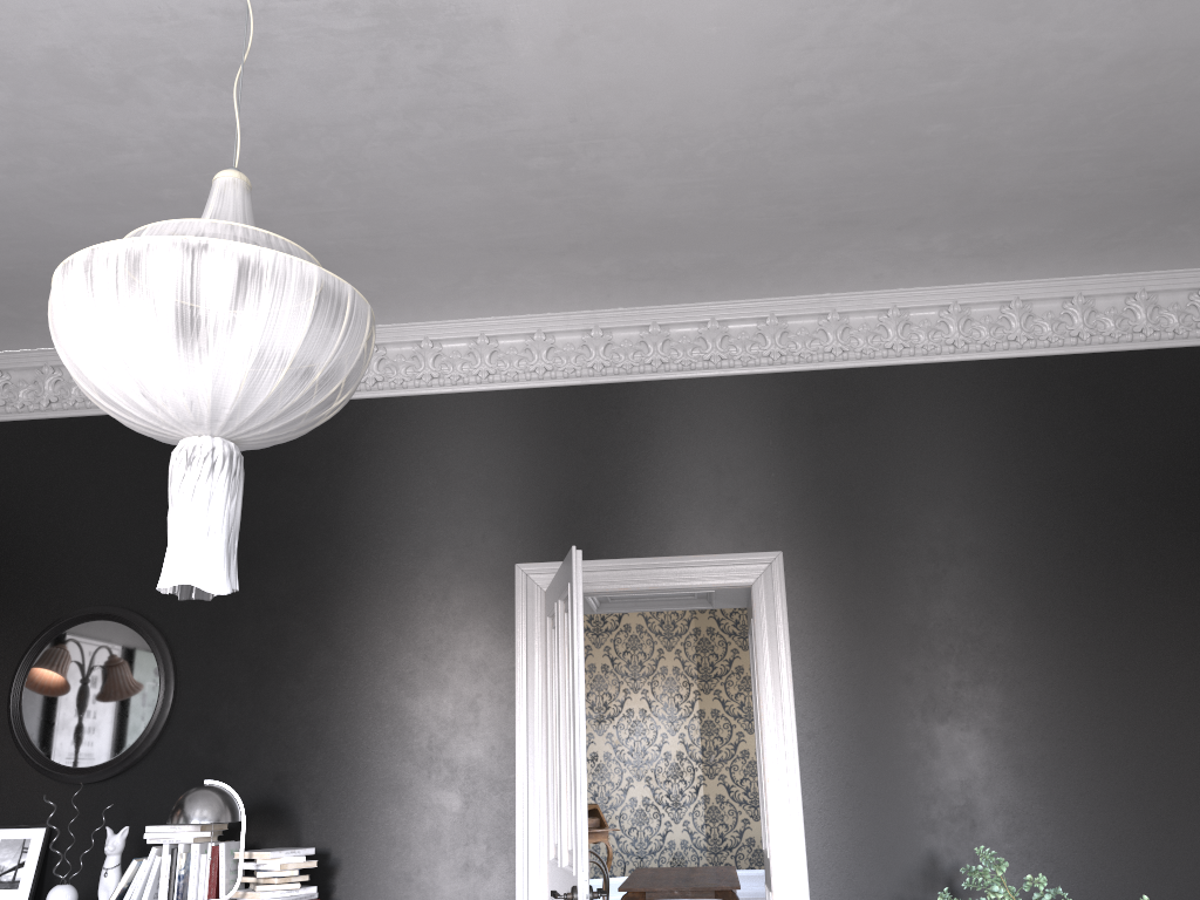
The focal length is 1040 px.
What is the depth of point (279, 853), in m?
4.913
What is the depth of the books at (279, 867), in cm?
493.1
